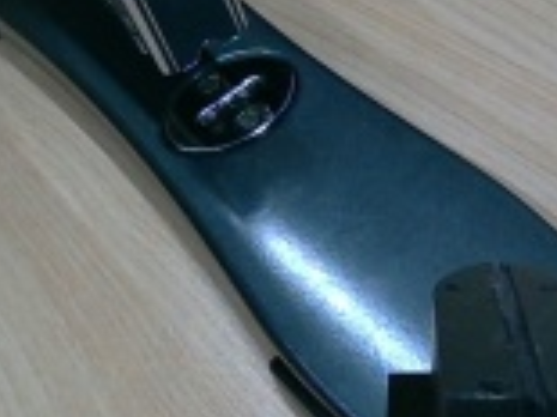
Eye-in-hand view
Question: Checking: how far is the point at (242, 271) from my camera right now (centimeters)?
Answer: 13.3 centimeters

Question: Of the point at (458, 303) and the point at (109, 282), which lies nearer to the camera?
Answer: The point at (458, 303)

Question: What depth does the camera see the point at (544, 246) at (centimeters)?
Answer: 10.4 centimeters

Question: Need the farther of the point at (44, 257) and the point at (476, 375) from the camera.
Answer: The point at (44, 257)

Question: Say the depth of the point at (217, 213). Report lengths in centimeters.
Answer: 14.2 centimeters

